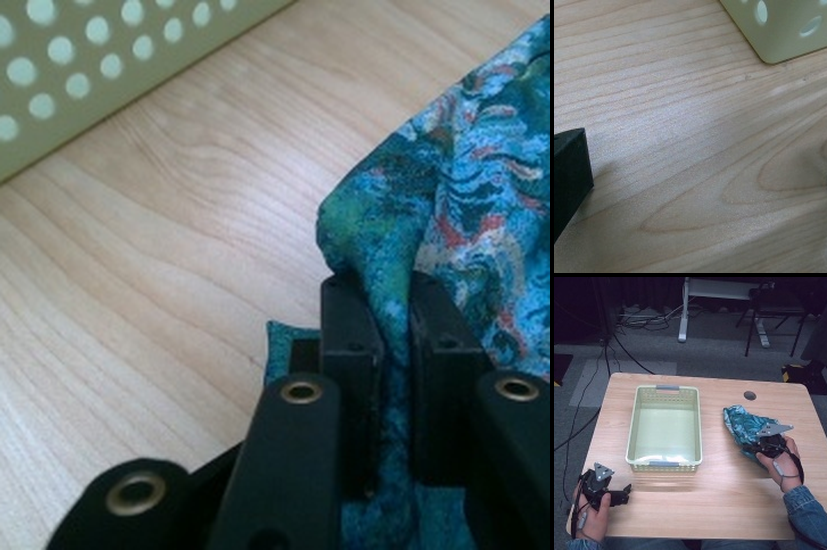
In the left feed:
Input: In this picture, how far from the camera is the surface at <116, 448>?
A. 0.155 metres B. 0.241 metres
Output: A. 0.155 metres
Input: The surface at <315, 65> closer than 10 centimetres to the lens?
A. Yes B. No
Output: B. No
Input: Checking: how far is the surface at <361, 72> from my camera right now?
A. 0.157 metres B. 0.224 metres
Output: B. 0.224 metres
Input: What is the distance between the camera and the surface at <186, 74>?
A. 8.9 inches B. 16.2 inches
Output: A. 8.9 inches
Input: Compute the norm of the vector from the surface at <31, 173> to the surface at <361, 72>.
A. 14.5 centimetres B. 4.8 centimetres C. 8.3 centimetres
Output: A. 14.5 centimetres
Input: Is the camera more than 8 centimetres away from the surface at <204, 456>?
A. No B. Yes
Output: B. Yes
